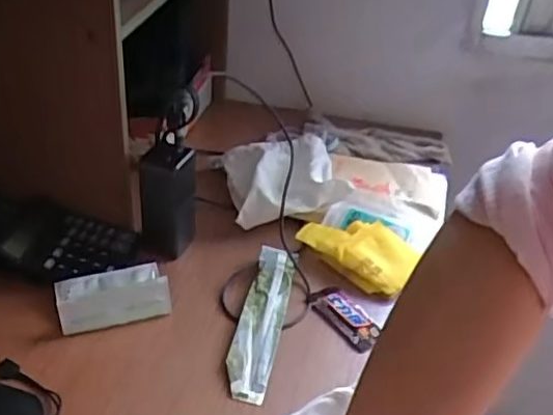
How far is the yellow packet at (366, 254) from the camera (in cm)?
73.4
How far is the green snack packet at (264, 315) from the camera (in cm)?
67.2
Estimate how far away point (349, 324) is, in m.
0.675
